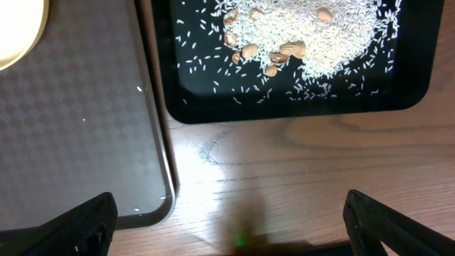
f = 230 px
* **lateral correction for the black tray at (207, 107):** Left.
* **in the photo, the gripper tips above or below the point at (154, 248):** Above.
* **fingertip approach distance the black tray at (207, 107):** 18.9cm.
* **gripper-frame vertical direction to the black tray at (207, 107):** Down.
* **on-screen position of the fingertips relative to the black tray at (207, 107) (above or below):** Below.
